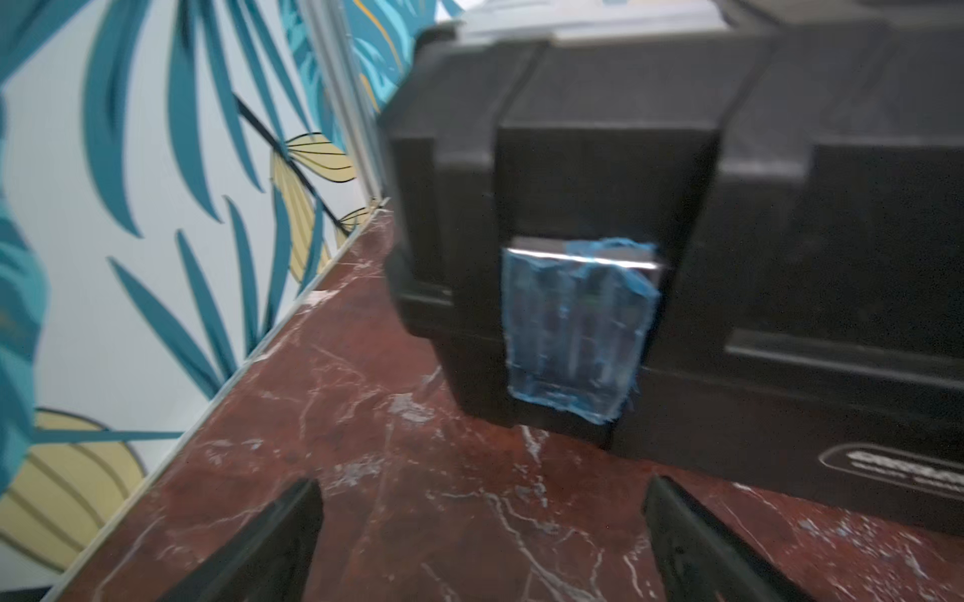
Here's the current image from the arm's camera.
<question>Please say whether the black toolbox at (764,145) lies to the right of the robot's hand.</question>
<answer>yep</answer>
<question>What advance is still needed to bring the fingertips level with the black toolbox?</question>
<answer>17 mm</answer>
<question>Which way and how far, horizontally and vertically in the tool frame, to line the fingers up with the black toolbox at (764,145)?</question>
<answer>right 61 mm, then up 83 mm</answer>
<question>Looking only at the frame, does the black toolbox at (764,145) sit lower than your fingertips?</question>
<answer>nope</answer>
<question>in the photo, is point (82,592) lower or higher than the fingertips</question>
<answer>lower</answer>
